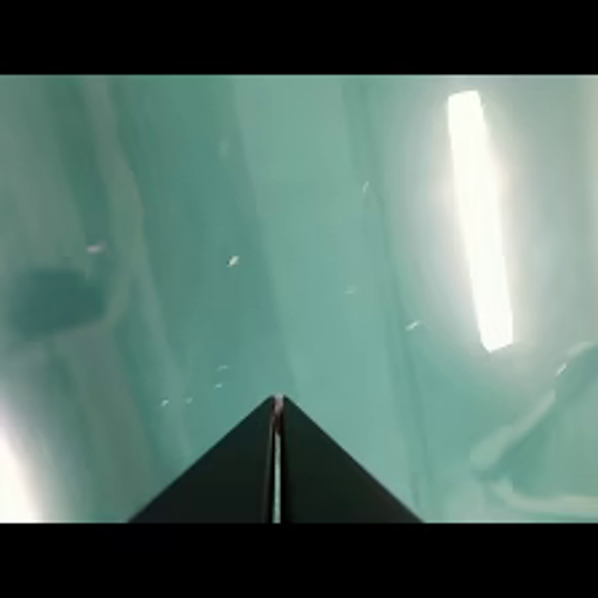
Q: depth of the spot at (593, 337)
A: 49.5 centimeters
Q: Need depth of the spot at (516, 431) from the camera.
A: 47.9 centimeters
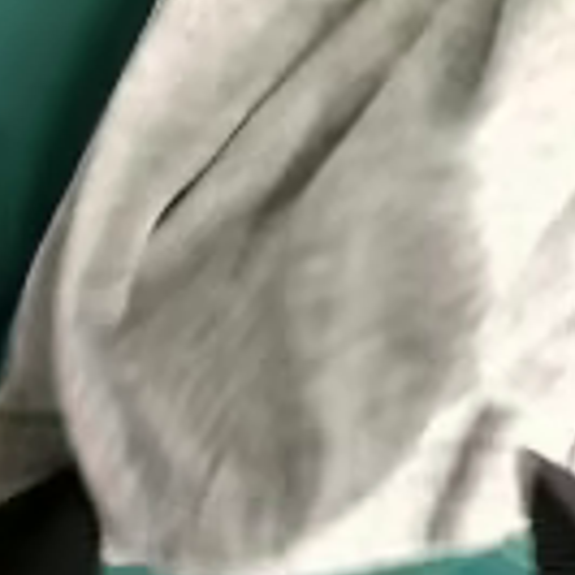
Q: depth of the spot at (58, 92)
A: 14.5 centimeters
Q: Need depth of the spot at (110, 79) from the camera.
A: 14.9 centimeters
